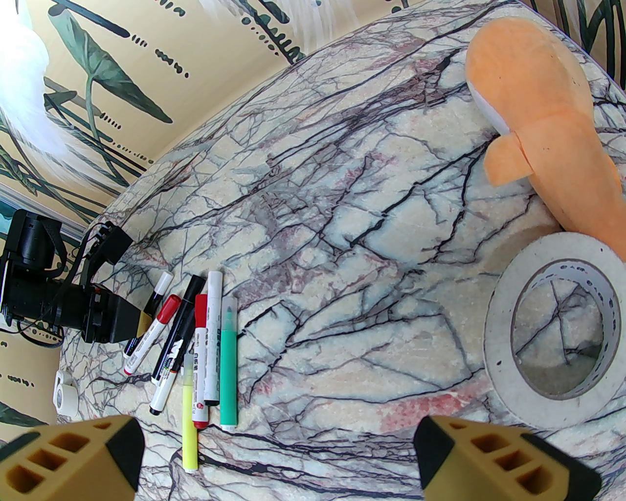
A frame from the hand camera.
Which sideways direction is toward the orange plush toy for the gripper, left or right?
right
In the frame, are the jaws right or left of the white tape roll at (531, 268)?
left
For reaching the white tape roll, does the orange plush toy go up or down in the picture?
down
